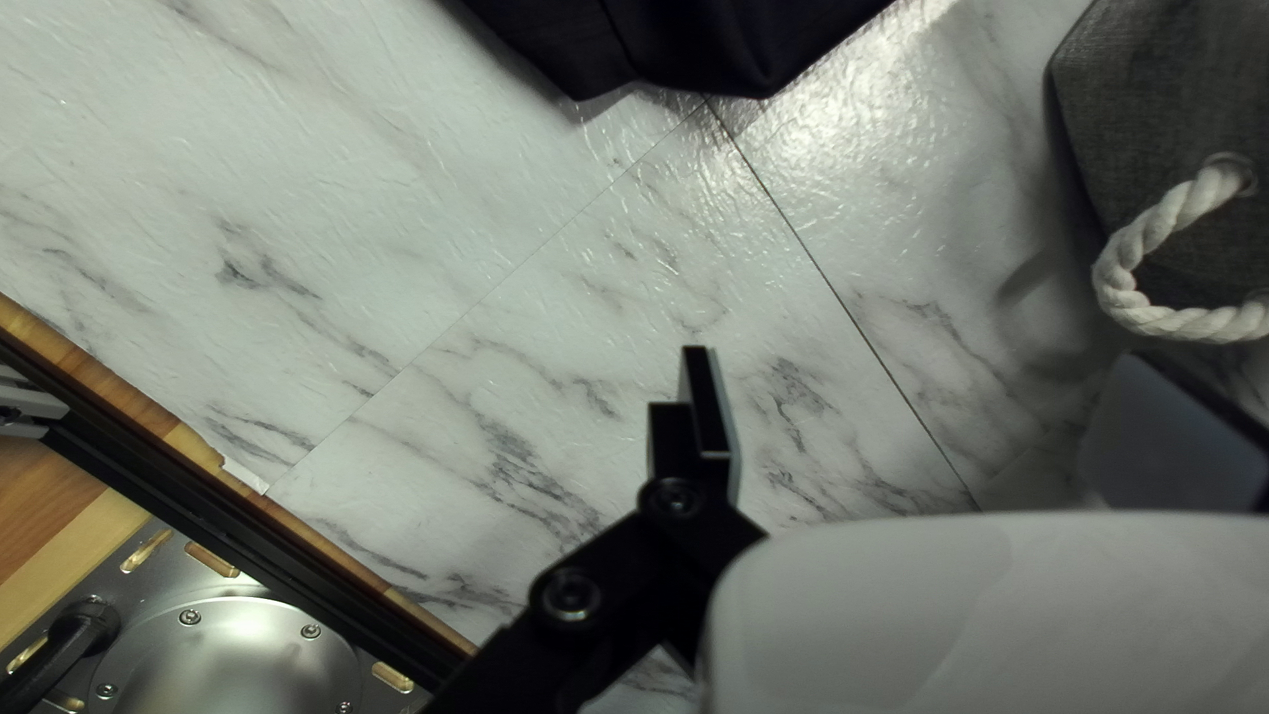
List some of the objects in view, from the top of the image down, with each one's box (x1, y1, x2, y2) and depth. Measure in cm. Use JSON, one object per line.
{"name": "gray fabric basket", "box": [1051, 0, 1269, 309], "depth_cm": 31.9}
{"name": "wooden board", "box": [0, 294, 477, 655], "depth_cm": 30.5}

